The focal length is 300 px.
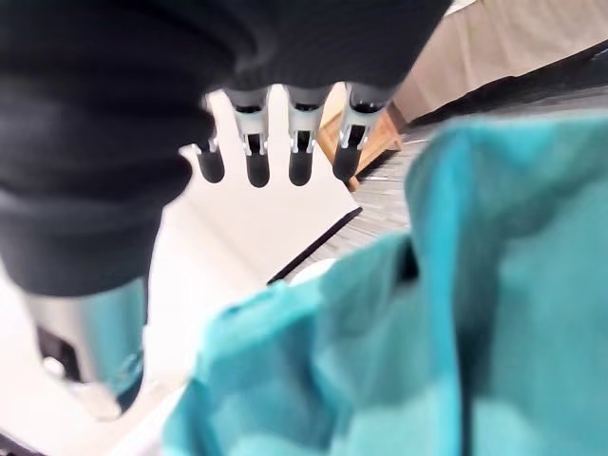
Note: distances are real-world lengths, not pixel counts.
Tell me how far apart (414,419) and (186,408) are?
0.251 feet

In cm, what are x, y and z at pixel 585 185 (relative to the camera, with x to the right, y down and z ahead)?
(8.0, -1.7, 8.2)

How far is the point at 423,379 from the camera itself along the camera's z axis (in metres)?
0.072

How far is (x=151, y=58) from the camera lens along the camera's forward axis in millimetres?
47

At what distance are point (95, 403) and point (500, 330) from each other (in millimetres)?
107

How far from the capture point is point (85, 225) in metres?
0.054

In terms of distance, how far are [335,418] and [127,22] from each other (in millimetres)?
101

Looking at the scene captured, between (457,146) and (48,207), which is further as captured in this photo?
(457,146)

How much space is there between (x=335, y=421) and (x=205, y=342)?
5.4cm

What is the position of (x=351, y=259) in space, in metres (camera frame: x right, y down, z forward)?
(0.020, 0.005, 0.107)

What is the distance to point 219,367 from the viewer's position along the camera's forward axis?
0.106 m

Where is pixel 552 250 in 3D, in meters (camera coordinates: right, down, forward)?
(0.065, 0.001, 0.076)

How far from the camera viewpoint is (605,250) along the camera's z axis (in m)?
0.069

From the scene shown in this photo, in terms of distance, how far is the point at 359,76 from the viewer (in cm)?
8.2

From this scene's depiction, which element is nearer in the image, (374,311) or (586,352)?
(586,352)

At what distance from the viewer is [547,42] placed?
104.7cm

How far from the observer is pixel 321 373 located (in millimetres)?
94

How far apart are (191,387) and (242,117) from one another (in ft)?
0.381

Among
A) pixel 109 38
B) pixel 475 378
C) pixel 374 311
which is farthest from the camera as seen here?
pixel 374 311

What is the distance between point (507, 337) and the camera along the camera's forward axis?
0.066 m

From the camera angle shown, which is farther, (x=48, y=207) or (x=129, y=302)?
(x=129, y=302)

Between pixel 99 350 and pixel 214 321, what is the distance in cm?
5.2

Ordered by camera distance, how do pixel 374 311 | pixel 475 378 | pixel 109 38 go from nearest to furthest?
pixel 109 38
pixel 475 378
pixel 374 311
